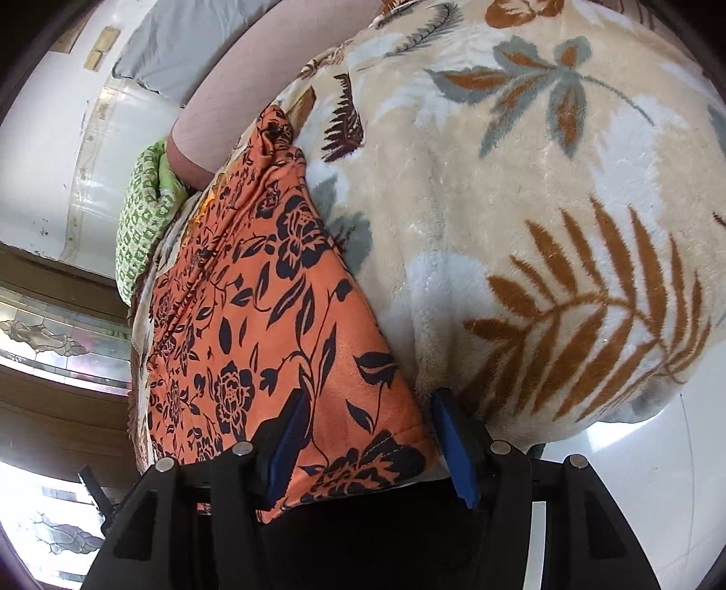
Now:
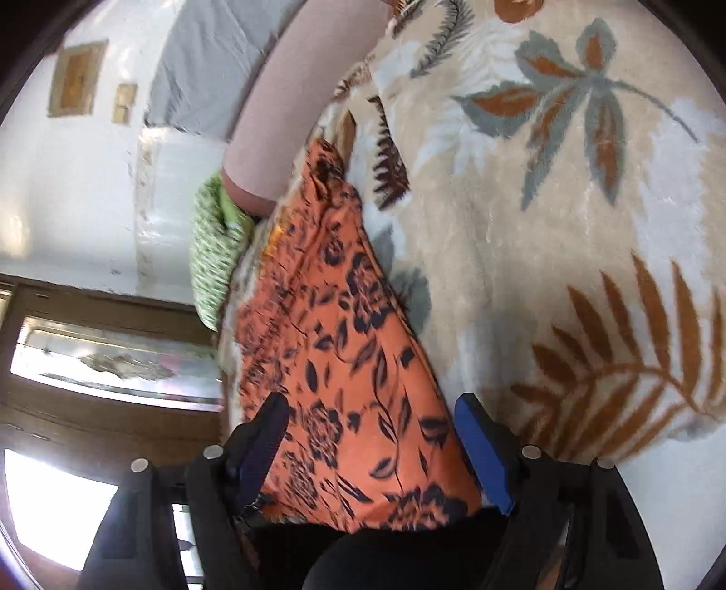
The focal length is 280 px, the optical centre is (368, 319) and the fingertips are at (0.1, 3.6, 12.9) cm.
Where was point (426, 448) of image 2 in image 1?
[367, 391]
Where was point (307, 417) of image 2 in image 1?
[217, 384]
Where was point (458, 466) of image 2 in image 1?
[411, 407]
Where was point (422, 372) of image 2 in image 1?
[360, 306]
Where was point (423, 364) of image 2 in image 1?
[361, 298]
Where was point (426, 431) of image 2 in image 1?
[366, 369]
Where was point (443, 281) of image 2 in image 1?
[391, 214]
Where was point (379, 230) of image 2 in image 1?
[322, 181]
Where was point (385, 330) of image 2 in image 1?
[319, 267]
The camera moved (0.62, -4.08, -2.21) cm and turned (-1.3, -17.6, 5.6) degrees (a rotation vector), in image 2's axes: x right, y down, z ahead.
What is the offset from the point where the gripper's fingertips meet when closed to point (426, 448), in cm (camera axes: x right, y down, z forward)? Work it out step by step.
Match in image 1: (367, 391)
Lens distortion: too large to triangulate
Depth ≈ 14.3 cm
Right of the camera ≈ 3.3 cm
Down from the camera ≈ 7.2 cm
Offset = (right, down, depth) − fingertips = (3.3, 7.2, 14.3) − (0.1, 3.6, 12.9) = (3.2, 3.6, 1.4) cm
If I closed now, would that point be between the fingertips? no
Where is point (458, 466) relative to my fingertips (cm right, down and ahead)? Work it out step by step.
Match in image 1: (411, 407)
Lens distortion: too large to triangulate
Depth ≈ 12.5 cm
Right of the camera ≈ 4.7 cm
Down from the camera ≈ 7.6 cm
Offset = (right, down, depth) − fingertips = (4.7, 7.6, 12.5) − (0.1, 3.6, 12.9) = (4.6, 4.0, -0.4) cm
If I closed now, would that point be between the fingertips? no
